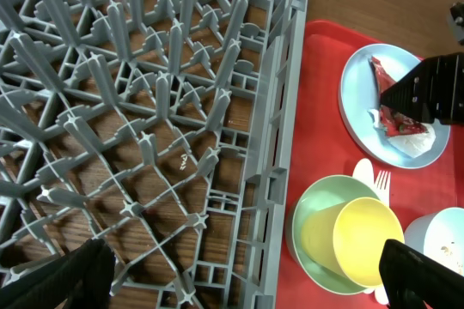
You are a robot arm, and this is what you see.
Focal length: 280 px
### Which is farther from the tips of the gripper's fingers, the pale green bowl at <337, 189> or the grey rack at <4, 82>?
the grey rack

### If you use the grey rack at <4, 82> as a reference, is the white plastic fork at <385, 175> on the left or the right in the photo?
right

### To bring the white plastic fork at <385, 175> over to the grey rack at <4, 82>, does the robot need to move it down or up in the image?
up

